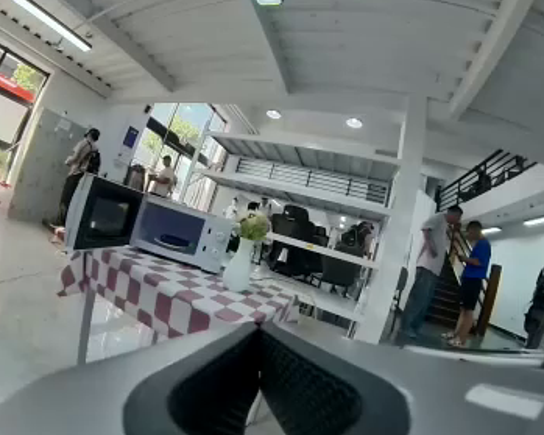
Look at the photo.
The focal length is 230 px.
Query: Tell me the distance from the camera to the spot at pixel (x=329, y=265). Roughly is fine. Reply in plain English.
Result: Depth: 2.5 meters.
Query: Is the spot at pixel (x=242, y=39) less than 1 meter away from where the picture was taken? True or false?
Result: False.
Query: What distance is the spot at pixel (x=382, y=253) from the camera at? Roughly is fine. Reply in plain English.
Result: Its depth is about 2.0 meters.
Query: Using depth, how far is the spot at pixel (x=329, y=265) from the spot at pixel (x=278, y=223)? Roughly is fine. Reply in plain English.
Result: Somewhere around 0.8 meters.
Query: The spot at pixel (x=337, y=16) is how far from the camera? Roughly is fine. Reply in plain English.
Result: About 1.6 meters.
